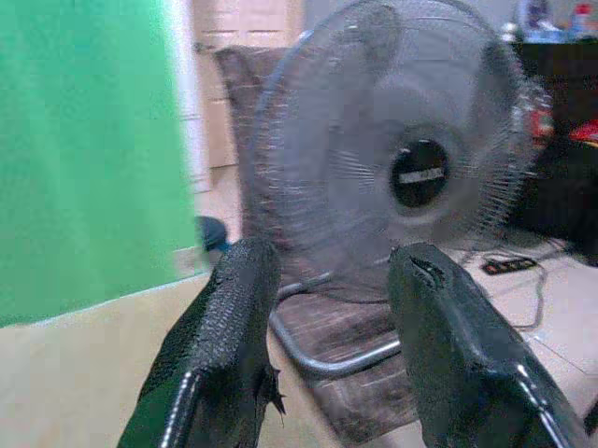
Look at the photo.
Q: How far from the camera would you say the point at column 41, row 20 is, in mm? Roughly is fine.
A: 230 millimetres
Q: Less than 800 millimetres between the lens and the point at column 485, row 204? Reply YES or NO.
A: YES
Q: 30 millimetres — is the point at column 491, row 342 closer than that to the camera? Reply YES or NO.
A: NO
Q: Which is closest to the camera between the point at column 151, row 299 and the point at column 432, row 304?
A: the point at column 432, row 304
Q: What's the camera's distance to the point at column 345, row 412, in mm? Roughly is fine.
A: 514 millimetres
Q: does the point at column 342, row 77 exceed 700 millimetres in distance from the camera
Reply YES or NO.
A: NO
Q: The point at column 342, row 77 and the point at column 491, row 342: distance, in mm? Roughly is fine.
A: 437 millimetres
